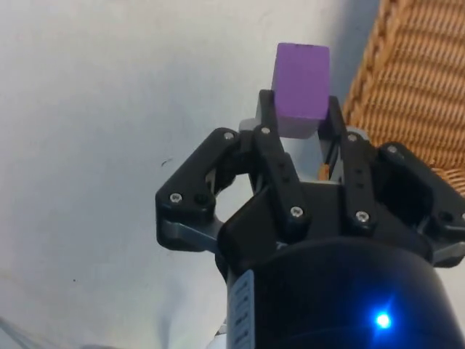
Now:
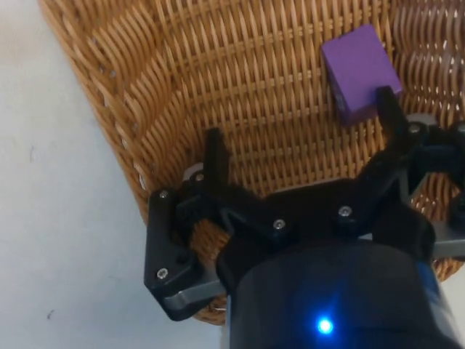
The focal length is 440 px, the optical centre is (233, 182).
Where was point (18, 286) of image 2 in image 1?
[164, 125]
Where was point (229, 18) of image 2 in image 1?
out of view
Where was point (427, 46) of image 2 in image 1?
out of view
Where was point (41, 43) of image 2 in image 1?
out of view
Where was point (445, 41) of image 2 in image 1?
out of view
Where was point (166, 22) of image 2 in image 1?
out of view
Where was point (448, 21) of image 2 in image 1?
out of view
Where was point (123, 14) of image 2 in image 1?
out of view
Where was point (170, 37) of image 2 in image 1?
out of view
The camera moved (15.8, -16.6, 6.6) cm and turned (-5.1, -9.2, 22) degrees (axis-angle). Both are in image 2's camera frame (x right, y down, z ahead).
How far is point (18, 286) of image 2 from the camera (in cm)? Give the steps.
In image 1: (164, 125)
Lens distortion: small
Without the rotation = (164, 125) rotated by (5.1, 9.2, -22) degrees = (209, 103)
Disparity in x = 209 - 18 = 191 px
Pixels from centre = 209 - 233 = -24 px
Depth = (focal length · move right - pixels from centre · move ahead) / disparity = (440 · 15.8 - (-24) · 6.6) / 191 = (6952 - (-158.4)) / 191 = 7110.4 / 191 = 37.2 cm
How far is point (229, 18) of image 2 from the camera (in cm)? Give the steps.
In image 1: out of view, so can't triangulate
Depth by eye ≈ 23.8 cm
